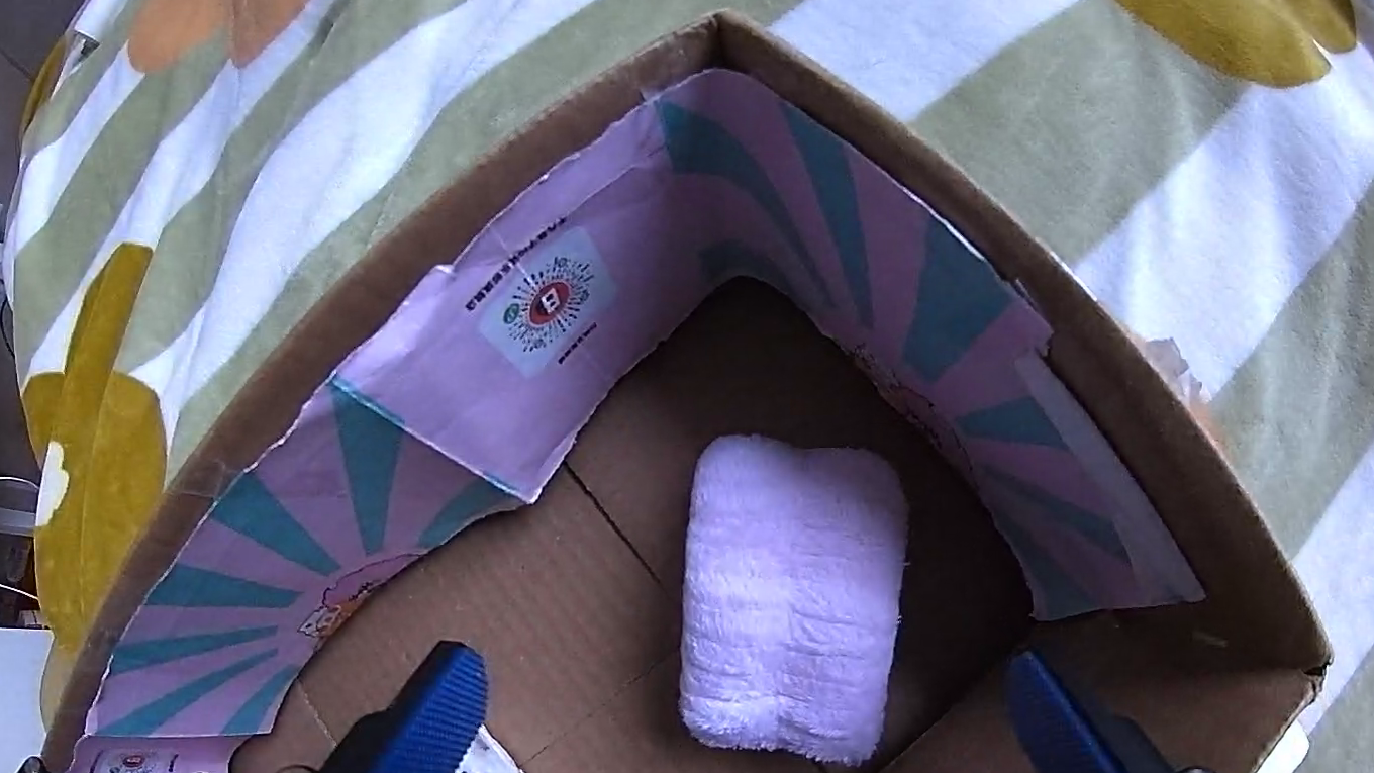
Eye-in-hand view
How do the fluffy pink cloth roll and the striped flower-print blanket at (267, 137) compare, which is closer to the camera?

fluffy pink cloth roll

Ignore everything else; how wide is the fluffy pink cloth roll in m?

0.049

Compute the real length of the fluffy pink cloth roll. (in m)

0.073

